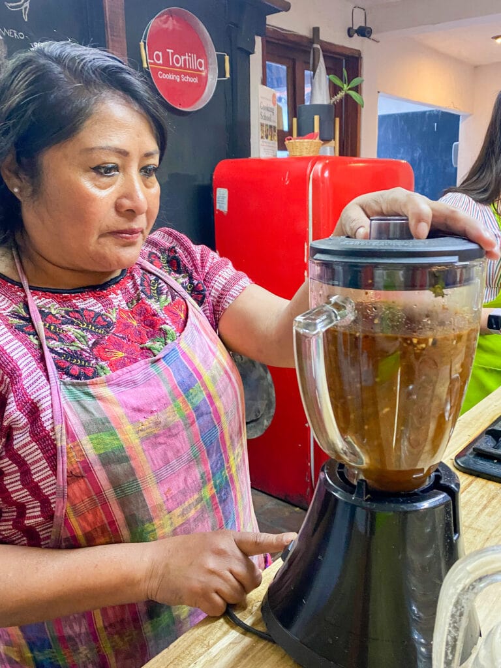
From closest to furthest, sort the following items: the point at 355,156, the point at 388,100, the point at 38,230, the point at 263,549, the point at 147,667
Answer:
the point at 147,667 < the point at 263,549 < the point at 38,230 < the point at 355,156 < the point at 388,100

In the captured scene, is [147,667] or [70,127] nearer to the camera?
[147,667]

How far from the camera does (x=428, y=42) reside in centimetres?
473

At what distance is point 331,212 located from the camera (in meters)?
1.92

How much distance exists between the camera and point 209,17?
225cm

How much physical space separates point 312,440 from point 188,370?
1.37 m

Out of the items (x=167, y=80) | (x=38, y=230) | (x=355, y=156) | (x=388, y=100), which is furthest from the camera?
(x=388, y=100)

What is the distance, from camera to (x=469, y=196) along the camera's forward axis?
5.53 feet

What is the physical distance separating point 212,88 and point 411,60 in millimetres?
2977

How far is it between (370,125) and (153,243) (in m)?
3.48

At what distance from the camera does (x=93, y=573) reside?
0.67 metres

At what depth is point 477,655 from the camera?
0.39 meters

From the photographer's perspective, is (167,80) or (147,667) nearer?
(147,667)

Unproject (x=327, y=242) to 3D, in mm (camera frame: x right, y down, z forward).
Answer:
(71, -85, 507)

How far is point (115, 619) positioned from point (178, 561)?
0.66 feet

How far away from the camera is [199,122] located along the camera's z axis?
2326 mm

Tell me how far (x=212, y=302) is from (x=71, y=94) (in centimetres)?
42

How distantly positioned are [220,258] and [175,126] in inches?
54.9

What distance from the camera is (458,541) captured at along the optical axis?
1.71 feet

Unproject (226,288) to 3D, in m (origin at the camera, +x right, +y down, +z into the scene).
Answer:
(-0.05, -0.09, 1.01)

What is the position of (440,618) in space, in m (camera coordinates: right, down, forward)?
(0.13, 0.20, 0.38)

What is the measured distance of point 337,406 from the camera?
0.55 m

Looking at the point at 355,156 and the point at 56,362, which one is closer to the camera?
the point at 56,362
